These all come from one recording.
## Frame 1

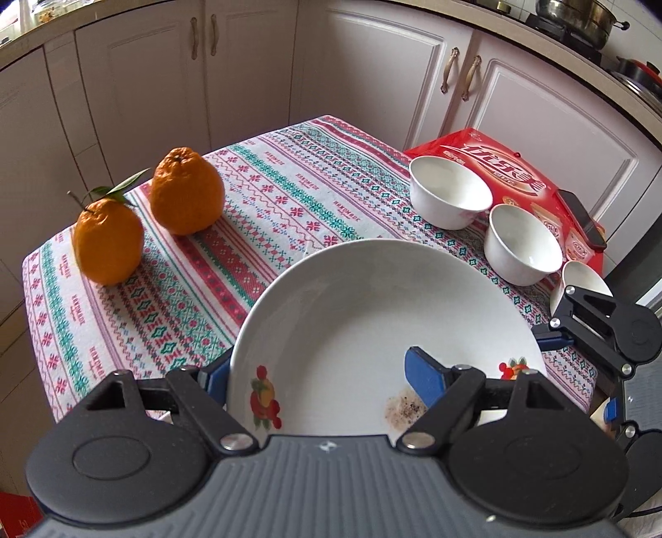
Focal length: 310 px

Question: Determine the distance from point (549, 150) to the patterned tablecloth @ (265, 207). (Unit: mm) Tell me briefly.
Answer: Point (549, 150) and the patterned tablecloth @ (265, 207) are 729 mm apart.

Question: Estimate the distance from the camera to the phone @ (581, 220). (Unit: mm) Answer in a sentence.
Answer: From the viewpoint of this photo, the phone @ (581, 220) is 467 mm away.

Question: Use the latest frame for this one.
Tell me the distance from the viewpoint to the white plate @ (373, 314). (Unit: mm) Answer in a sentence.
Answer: The camera's distance to the white plate @ (373, 314) comes out to 167 mm.

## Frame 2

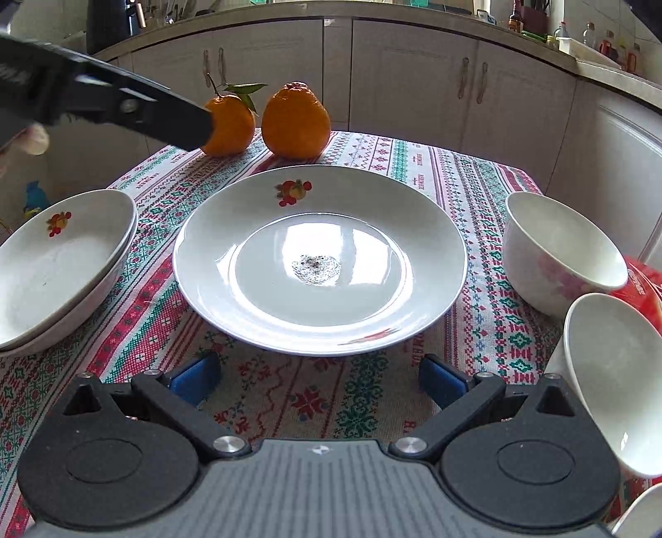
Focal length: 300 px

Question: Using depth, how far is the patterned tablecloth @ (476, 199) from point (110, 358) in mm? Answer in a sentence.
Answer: A string stretched from the patterned tablecloth @ (476, 199) to point (110, 358) would measure 355 mm.

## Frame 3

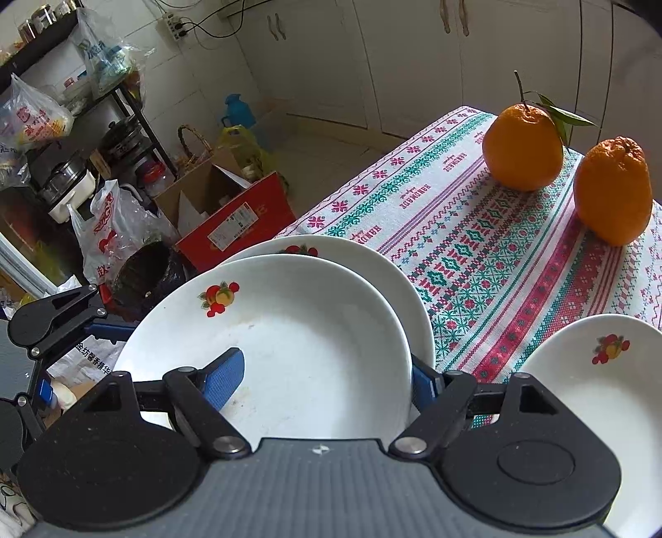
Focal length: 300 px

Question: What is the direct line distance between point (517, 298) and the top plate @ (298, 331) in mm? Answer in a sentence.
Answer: Going straight from point (517, 298) to the top plate @ (298, 331) covers 151 mm.

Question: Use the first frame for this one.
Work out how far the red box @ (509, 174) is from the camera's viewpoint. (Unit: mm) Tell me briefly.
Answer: The red box @ (509, 174) is at a depth of 516 mm.

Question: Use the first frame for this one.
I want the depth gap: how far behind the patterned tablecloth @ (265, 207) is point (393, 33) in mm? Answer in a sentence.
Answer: From the camera, point (393, 33) is more distant than the patterned tablecloth @ (265, 207) by 317 mm.

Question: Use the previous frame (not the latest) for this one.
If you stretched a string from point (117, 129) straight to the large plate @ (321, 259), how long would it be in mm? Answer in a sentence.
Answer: A string stretched from point (117, 129) to the large plate @ (321, 259) would measure 1355 mm.

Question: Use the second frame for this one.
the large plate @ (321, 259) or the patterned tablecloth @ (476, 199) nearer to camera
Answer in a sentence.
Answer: Between the patterned tablecloth @ (476, 199) and the large plate @ (321, 259), the nearer to the camera turns out to be the large plate.

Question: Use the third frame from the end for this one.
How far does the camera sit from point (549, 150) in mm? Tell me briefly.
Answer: Point (549, 150) is at a depth of 592 mm.

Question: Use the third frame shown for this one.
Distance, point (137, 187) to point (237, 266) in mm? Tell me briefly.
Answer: The estimated distance from point (237, 266) to point (137, 187) is 1352 mm.

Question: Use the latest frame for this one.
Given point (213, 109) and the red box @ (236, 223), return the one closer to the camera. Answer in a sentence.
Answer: Checking point (213, 109) against the red box @ (236, 223), the one with less depth is the red box @ (236, 223).

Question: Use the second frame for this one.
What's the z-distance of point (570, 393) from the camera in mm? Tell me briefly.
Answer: Looking through the camera, point (570, 393) is about 67 mm away.

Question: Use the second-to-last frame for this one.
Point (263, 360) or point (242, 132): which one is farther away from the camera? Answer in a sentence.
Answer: Of point (263, 360) and point (242, 132), the one sitting further away is point (242, 132).

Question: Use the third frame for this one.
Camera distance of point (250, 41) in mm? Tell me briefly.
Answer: The range from the camera to point (250, 41) is 1202 mm.

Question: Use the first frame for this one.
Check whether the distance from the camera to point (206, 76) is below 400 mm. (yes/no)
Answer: No

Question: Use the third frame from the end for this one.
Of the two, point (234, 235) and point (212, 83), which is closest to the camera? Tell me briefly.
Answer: Depth-wise, of point (234, 235) and point (212, 83), the nearer is point (234, 235).

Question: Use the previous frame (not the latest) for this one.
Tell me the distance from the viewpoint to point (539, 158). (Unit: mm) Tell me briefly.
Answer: The camera is separated from point (539, 158) by 803 mm.

